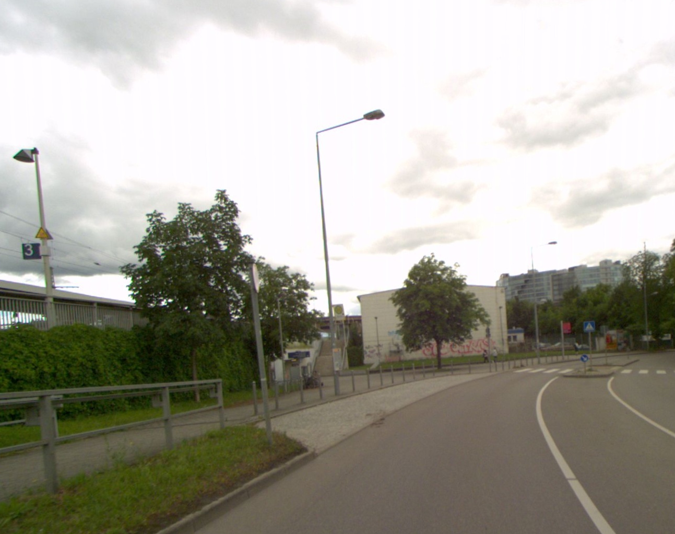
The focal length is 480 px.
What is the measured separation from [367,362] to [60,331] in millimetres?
39960

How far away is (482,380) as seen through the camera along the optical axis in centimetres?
2430

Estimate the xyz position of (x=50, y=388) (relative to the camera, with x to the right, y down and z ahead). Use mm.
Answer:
(-7856, 3543, 14994)

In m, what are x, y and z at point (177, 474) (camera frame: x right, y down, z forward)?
(-1.86, 2.47, 5.81)

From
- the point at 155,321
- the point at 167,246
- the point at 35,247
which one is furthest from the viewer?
the point at 167,246

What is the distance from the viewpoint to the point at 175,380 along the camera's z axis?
21.6 metres

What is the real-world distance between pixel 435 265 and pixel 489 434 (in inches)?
1475

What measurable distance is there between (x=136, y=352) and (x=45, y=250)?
175 inches

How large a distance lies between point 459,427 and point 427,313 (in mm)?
32673

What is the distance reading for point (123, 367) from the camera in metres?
19.1

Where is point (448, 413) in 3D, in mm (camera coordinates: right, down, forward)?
(3088, 3982, 12429)

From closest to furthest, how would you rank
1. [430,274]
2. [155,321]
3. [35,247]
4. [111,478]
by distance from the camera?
[111,478] < [35,247] < [155,321] < [430,274]

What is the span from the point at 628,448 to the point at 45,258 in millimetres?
18037

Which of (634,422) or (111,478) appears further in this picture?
(634,422)

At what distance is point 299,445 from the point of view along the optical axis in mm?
8837

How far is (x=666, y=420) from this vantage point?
30.4ft

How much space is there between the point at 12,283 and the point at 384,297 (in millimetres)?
36151

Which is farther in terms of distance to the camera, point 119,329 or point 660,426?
point 119,329

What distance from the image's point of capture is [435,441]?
8484 millimetres

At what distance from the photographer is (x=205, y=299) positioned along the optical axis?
20.1m

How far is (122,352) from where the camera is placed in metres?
18.7

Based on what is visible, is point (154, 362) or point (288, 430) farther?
point (154, 362)

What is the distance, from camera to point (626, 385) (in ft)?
58.2
